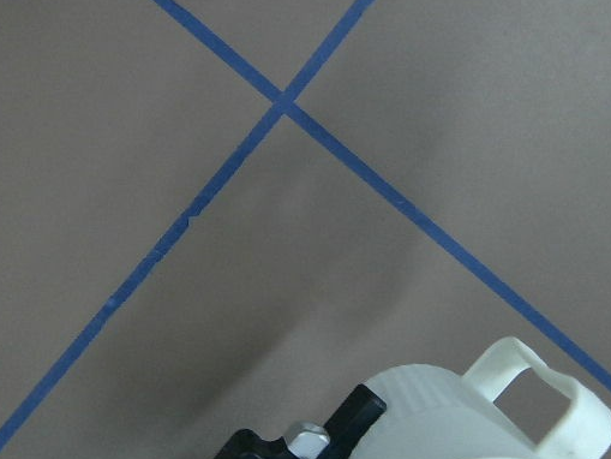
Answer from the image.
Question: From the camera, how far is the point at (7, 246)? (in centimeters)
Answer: 38.3 centimetres

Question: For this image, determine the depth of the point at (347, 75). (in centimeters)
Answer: 38.5 centimetres

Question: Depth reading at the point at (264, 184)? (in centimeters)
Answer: 39.1 centimetres

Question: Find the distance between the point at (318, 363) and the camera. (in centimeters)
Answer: 41.4 centimetres

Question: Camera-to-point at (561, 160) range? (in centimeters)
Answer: 40.7 centimetres

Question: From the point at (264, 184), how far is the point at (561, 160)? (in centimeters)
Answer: 21.7 centimetres

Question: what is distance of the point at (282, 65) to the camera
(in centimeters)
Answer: 38.1 centimetres

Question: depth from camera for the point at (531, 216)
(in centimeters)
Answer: 41.1 centimetres

